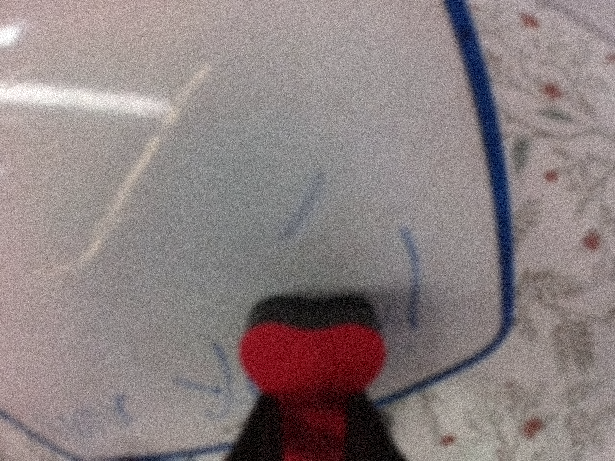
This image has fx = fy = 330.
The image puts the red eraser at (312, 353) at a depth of eight centimetres.
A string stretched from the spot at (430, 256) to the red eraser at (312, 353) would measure four centimetres.
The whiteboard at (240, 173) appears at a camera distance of seven centimetres.
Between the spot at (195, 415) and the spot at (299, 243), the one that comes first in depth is the spot at (299, 243).
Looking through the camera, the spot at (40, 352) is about ten centimetres away.
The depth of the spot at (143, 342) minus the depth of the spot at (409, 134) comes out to three centimetres.
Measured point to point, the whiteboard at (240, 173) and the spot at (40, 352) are twelve centimetres apart.
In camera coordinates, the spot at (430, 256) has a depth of nine centimetres.
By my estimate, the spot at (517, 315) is fifteen centimetres from the camera.
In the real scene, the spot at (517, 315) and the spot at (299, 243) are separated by fourteen centimetres, point to point.
